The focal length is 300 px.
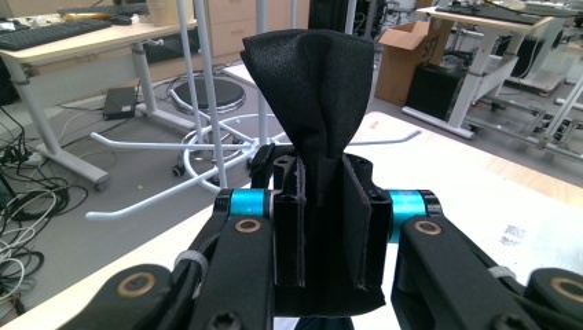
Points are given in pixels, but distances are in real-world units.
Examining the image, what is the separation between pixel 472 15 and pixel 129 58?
76.11 inches

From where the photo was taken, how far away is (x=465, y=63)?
9.386ft

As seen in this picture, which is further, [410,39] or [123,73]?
[410,39]

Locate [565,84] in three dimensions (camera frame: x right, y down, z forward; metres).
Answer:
(2.627, -0.770, 2.842)

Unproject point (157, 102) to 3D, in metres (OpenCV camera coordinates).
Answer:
(-0.957, -0.445, 2.122)

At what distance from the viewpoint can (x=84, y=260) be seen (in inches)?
42.61

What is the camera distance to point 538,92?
2.64 m

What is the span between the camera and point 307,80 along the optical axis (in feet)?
0.27

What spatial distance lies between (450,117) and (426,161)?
1695mm

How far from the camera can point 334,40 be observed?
0.08 meters

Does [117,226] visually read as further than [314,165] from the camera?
Yes

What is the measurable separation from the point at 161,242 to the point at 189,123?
1.50 m

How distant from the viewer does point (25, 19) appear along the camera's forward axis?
4.006 feet

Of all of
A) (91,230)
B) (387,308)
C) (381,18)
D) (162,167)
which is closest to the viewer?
(387,308)

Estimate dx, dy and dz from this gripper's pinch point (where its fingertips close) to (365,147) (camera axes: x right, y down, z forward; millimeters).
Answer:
(135, -41, 477)

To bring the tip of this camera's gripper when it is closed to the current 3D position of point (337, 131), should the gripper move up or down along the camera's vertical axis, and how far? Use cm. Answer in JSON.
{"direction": "up", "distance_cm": 1.7}

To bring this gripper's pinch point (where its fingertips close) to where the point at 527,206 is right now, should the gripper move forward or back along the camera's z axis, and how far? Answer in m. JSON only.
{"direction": "forward", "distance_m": 0.358}

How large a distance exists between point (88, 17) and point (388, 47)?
179.3cm

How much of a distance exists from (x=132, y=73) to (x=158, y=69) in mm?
735

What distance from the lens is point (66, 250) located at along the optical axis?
1.11 meters

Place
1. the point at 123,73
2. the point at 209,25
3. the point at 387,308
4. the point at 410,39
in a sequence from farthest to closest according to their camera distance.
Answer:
the point at 209,25 > the point at 410,39 > the point at 123,73 > the point at 387,308

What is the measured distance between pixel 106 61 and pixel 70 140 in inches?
20.21

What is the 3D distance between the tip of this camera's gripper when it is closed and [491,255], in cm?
39.5

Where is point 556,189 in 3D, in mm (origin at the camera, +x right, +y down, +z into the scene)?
(477, 44, 534)

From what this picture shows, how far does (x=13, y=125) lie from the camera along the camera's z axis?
173.0 cm

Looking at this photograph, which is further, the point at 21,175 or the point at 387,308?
the point at 21,175

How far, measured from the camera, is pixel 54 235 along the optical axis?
116.0 cm
